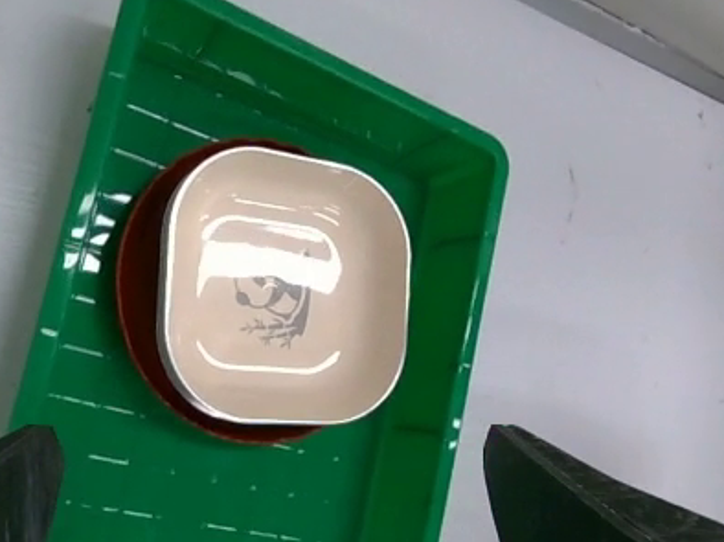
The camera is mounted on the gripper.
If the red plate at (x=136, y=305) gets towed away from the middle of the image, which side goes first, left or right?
Left.
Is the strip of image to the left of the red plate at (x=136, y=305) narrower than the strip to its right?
Yes.
